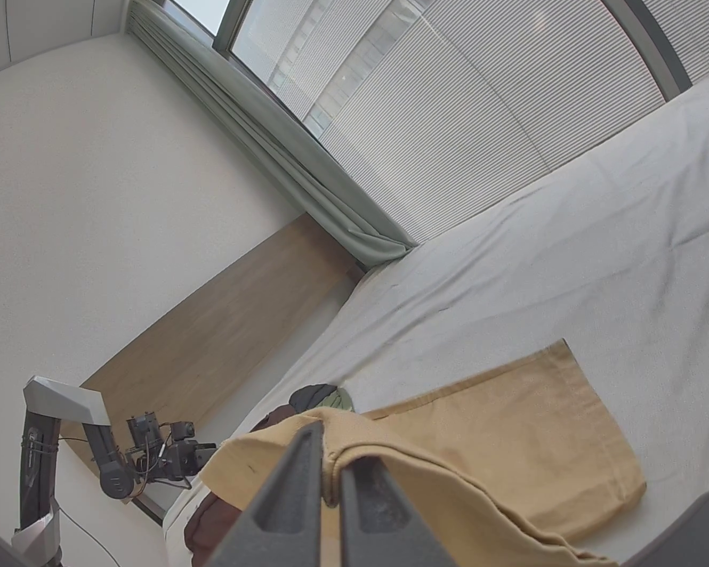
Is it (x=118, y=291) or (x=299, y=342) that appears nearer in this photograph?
(x=118, y=291)

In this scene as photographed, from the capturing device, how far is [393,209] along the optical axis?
136.6cm

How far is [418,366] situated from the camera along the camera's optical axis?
1.727 feet

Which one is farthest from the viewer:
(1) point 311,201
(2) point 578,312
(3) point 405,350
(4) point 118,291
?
(1) point 311,201

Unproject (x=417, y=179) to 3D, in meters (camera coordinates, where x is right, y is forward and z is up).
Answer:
(0.294, 1.221, 0.477)

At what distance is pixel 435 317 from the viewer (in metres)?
0.64

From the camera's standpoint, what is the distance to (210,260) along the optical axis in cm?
108.4

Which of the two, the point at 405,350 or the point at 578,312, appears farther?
the point at 405,350

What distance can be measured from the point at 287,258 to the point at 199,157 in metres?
0.70

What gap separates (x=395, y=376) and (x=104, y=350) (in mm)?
973

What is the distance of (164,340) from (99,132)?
109.5 centimetres

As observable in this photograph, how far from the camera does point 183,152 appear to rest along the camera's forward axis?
3.759 feet

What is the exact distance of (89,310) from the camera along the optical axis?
73.3cm

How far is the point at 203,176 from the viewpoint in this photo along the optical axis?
1.18 metres

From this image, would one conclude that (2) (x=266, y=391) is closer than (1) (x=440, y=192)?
Yes

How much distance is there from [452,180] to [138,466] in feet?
4.56

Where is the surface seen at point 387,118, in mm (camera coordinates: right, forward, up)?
(160, 1124, 735)

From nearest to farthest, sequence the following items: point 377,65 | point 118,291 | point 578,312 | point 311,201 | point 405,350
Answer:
point 578,312 < point 405,350 < point 118,291 < point 377,65 < point 311,201

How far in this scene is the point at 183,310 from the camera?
36.63 inches

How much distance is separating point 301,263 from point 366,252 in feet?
1.05

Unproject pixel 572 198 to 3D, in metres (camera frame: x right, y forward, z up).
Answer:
(0.556, 0.587, 0.210)

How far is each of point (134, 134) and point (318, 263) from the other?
116.1 cm

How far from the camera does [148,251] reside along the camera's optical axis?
93.7cm
